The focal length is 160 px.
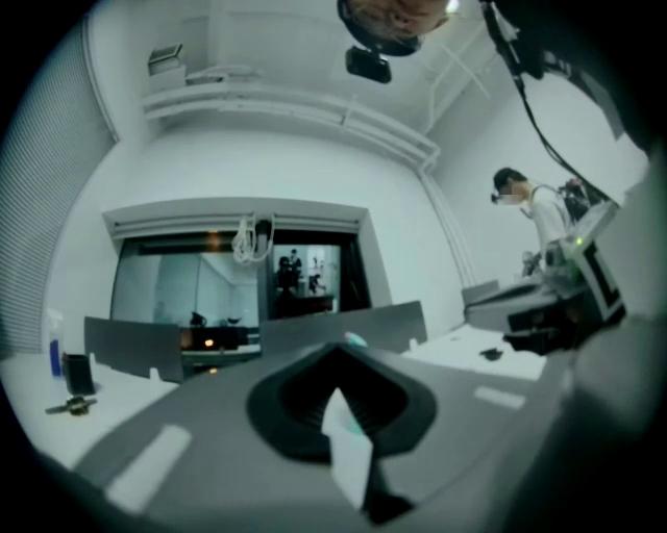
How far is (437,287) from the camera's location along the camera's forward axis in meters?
1.175

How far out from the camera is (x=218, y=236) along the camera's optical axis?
1131mm

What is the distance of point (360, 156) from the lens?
58.93 inches

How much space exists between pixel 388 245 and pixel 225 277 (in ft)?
4.179

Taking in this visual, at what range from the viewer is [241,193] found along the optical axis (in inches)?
33.98

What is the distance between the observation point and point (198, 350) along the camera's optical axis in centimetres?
84.6

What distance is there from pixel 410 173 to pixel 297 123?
1.519 meters

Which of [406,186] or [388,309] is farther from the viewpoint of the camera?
[406,186]

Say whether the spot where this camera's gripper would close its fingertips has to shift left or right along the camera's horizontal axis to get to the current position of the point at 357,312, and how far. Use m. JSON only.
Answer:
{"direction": "right", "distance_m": 0.094}

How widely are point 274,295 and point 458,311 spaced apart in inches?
62.04

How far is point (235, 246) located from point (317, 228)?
605 millimetres

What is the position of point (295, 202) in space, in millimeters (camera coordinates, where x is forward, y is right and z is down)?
(1008, -269, -446)

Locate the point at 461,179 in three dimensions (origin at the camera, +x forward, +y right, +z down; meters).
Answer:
(1.491, 1.578, -1.103)

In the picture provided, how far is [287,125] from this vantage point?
1.270 meters

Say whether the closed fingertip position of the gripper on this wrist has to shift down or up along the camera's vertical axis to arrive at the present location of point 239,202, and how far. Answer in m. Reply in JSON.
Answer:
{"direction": "up", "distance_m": 0.478}

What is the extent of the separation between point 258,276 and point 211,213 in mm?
569

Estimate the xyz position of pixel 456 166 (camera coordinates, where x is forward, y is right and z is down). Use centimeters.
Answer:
(150.2, 157.1, -131.1)

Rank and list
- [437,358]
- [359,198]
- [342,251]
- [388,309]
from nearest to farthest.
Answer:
[437,358] → [388,309] → [359,198] → [342,251]

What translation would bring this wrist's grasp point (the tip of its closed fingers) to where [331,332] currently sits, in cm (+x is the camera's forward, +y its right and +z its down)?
(50.6, -2.0, 21.5)

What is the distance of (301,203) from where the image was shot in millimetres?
1027

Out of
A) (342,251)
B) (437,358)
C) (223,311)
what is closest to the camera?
(437,358)

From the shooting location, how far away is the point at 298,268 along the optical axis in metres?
1.320

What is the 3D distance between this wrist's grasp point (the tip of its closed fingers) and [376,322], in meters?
0.634

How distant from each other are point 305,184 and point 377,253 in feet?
2.394

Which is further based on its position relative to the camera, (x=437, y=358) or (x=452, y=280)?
(x=452, y=280)

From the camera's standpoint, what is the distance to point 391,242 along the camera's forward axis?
114.3 cm

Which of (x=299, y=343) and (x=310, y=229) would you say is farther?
(x=310, y=229)
